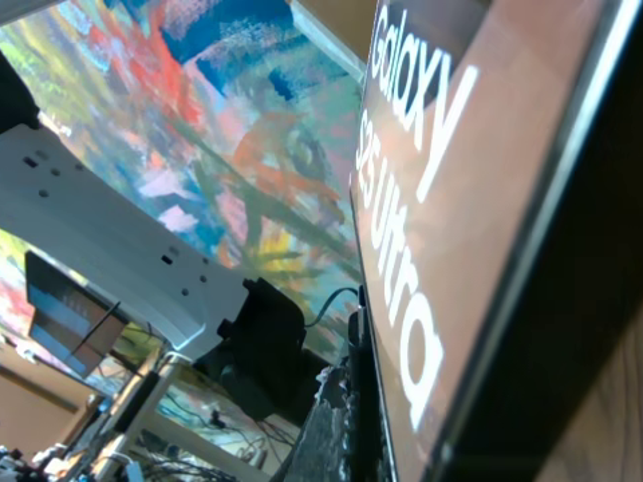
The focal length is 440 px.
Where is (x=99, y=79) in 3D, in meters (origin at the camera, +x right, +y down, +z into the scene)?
(-0.521, -0.382, 1.064)

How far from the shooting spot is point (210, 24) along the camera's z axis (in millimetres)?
858

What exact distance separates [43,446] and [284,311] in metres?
3.543

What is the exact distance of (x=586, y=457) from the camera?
0.731ft

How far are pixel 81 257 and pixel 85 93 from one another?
982 millimetres

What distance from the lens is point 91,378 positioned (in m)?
2.453

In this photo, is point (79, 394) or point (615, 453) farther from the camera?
point (79, 394)

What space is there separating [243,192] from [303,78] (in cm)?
39.1

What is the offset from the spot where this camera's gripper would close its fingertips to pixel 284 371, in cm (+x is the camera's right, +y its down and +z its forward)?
(-3.8, 7.5, 27.4)

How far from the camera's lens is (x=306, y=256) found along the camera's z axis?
125.3 centimetres

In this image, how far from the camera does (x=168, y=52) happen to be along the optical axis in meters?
0.940

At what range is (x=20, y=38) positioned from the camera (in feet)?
3.522

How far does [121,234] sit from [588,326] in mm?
330

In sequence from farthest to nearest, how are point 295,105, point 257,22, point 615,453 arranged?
point 295,105, point 257,22, point 615,453

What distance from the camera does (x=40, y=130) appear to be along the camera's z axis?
1.039 ft

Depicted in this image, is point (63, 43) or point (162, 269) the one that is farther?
point (63, 43)

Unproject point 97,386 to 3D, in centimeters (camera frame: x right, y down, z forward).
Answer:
(-125.5, 81.9, 254.2)

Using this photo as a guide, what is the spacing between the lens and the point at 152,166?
1214 millimetres

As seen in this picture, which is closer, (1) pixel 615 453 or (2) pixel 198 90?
(1) pixel 615 453

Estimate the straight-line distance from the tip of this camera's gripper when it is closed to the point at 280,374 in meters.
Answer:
0.286

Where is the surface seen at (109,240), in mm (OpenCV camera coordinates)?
(-146, 0, 313)

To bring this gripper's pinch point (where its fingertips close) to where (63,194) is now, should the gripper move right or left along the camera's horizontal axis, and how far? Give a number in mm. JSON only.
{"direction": "left", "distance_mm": 180}

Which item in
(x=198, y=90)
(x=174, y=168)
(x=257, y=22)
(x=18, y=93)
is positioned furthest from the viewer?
(x=174, y=168)

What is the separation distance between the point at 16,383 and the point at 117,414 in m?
2.622

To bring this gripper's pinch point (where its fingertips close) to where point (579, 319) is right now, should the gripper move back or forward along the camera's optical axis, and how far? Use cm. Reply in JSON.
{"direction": "back", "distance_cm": 6.1}

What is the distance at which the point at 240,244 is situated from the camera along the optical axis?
52.10 inches

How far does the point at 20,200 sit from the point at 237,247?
1.053m
